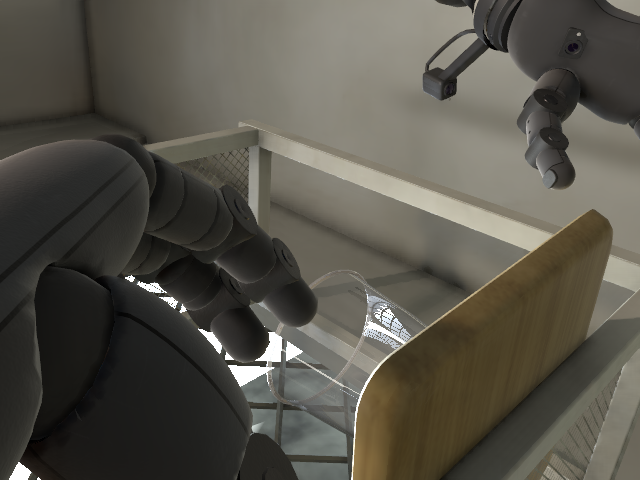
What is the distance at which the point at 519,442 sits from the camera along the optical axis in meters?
0.272

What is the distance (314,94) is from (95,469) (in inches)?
37.75

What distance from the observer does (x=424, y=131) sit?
868 millimetres

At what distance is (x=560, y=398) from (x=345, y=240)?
729 mm

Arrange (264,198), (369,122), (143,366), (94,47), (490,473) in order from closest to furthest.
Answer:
(143,366) < (490,473) < (264,198) < (369,122) < (94,47)

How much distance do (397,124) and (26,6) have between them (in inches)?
38.64

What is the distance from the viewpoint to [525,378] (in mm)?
291

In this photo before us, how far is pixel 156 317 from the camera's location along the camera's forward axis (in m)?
0.089

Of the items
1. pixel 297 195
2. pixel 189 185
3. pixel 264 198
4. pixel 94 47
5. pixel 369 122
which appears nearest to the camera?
pixel 189 185

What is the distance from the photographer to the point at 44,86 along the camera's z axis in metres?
1.457

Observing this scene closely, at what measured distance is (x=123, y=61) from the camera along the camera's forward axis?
1402mm

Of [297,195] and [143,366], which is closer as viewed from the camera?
[143,366]

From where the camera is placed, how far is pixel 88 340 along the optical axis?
81mm

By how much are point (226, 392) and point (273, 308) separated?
98 mm

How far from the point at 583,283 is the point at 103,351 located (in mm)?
278

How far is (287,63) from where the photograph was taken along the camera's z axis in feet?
3.364

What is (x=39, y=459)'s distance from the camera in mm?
81

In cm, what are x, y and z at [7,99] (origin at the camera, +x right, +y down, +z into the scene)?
(-73.2, -32.9, 140.7)

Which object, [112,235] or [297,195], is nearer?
[112,235]

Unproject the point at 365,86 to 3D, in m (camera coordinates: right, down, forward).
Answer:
(0.070, -0.236, 0.921)

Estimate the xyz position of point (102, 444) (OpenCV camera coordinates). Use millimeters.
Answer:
(-29, 28, 81)

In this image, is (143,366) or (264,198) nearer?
(143,366)

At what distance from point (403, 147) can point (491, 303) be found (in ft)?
2.243
